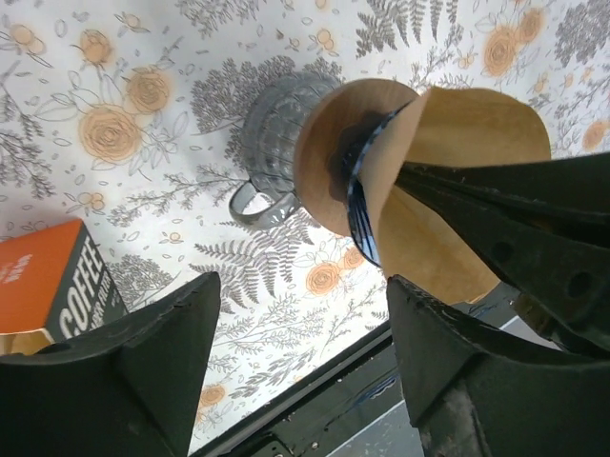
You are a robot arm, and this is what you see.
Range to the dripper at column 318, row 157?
0.21 meters
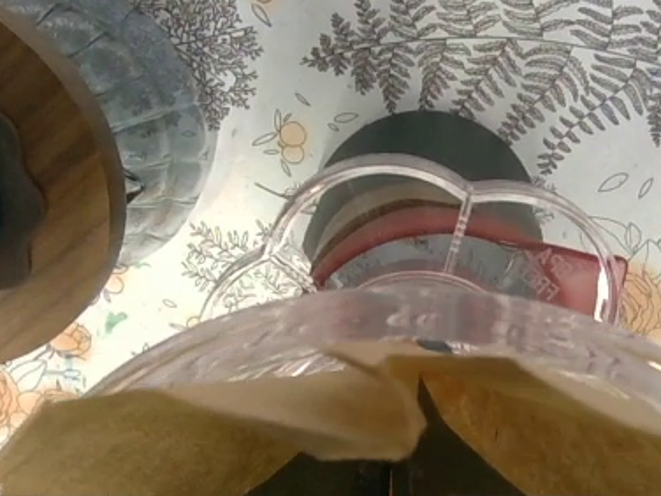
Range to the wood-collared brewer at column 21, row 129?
0.17 meters
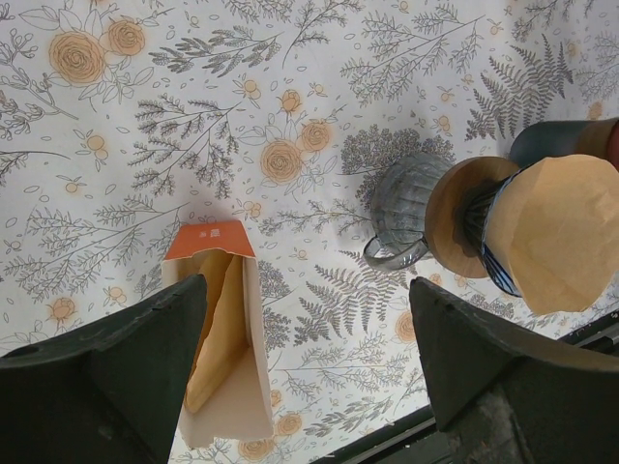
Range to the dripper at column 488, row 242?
0.24 meters
